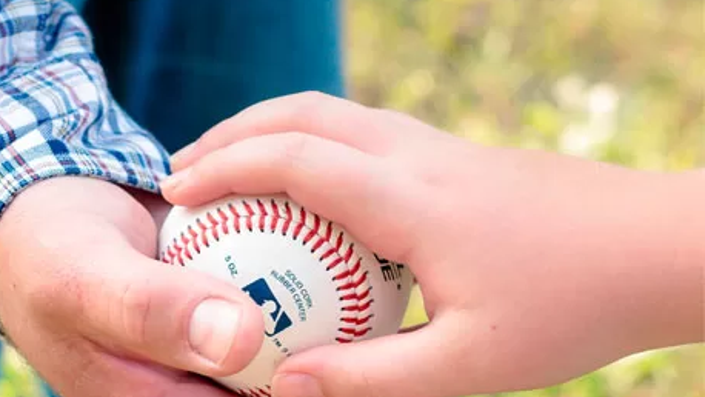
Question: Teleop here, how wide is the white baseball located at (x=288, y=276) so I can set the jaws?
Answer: approximately 7 cm

